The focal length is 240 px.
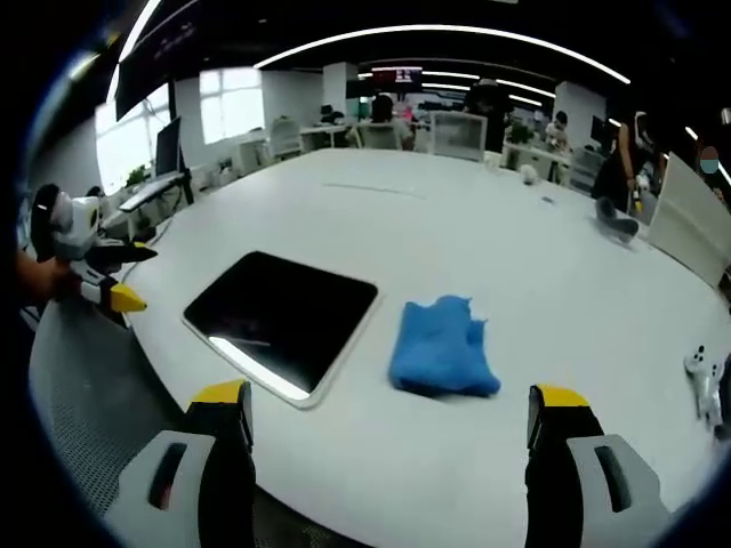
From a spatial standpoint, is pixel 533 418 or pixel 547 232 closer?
pixel 533 418

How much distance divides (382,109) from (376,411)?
2208mm

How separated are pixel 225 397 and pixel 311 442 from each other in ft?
0.33

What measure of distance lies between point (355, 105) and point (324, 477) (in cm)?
443.8

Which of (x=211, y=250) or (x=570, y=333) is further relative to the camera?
(x=211, y=250)

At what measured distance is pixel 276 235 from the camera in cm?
39.5

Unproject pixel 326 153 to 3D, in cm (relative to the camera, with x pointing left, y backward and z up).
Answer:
(26.0, -105.0, 61.7)

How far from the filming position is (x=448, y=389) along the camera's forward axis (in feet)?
0.61

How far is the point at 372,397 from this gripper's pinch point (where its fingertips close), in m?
0.07

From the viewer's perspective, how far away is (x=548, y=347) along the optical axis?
209 mm

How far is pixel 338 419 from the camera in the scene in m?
0.17

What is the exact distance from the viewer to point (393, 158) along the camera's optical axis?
2.997 ft

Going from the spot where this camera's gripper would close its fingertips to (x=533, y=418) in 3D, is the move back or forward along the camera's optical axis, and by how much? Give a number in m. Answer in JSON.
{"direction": "back", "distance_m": 0.053}

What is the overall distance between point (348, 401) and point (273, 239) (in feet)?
1.02

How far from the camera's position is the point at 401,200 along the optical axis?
0.51m

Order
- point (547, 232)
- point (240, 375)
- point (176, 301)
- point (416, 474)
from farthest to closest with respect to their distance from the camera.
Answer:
point (547, 232) > point (176, 301) > point (240, 375) > point (416, 474)

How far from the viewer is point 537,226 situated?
0.44 metres

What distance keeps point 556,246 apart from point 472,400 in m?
0.38

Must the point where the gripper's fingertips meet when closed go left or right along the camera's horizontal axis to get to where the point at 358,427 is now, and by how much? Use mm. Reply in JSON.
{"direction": "left", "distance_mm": 28}

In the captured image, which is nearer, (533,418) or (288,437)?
(533,418)

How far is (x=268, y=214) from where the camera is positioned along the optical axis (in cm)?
47.7

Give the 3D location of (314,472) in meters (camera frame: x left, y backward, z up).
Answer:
(0.047, -0.130, -0.142)

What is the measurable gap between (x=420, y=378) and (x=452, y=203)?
0.43m

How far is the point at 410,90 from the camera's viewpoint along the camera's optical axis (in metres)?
2.25

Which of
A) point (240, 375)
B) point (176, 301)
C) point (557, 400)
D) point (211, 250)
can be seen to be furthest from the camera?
point (211, 250)

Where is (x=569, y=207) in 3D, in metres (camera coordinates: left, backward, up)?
(-0.626, -0.584, 0.236)

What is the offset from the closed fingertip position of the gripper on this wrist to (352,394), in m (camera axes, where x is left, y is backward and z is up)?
(0.034, -0.056, -0.041)
